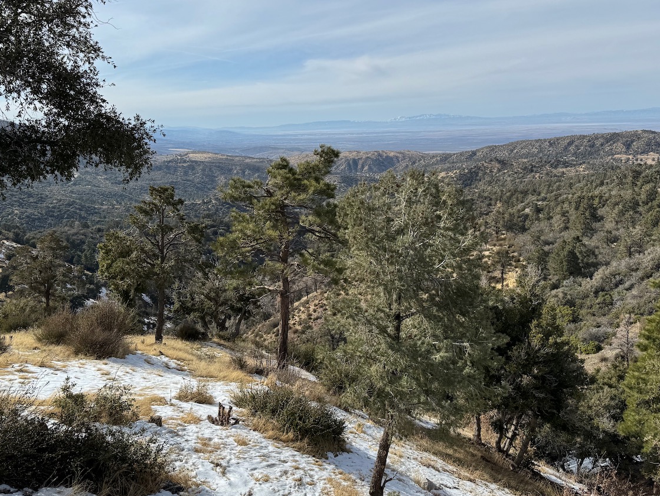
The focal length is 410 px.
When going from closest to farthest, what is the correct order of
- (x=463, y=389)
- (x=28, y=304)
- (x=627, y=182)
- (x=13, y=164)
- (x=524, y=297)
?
(x=13, y=164) < (x=463, y=389) < (x=524, y=297) < (x=28, y=304) < (x=627, y=182)

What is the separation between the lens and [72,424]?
5966mm

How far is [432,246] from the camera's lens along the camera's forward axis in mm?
7071

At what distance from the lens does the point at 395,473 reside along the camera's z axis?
9594 millimetres

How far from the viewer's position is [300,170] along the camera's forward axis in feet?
46.3

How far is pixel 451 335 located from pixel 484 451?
45.1 ft

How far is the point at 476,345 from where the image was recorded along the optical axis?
278 inches

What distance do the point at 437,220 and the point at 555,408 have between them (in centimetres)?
1385

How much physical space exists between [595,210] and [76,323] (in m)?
84.0

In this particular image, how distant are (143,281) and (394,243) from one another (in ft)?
45.3

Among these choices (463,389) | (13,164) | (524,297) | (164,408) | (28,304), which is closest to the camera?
(13,164)

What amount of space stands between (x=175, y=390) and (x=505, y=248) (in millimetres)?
65218

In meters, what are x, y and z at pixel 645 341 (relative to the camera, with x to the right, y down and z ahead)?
(19.52, 5.76, 27.54)

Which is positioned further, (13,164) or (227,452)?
(227,452)

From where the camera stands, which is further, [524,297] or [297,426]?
[524,297]

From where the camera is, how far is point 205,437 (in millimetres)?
7958

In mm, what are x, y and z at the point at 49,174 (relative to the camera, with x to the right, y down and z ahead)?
(-4300, -1122, 5943)

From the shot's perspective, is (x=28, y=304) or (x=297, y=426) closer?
(x=297, y=426)

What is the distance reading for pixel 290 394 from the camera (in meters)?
10.2

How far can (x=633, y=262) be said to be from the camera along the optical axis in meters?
53.5

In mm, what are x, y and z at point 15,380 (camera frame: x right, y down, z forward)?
(-6726, 2809, 8441)

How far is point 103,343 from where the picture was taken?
480 inches

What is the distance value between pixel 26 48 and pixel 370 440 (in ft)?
37.6
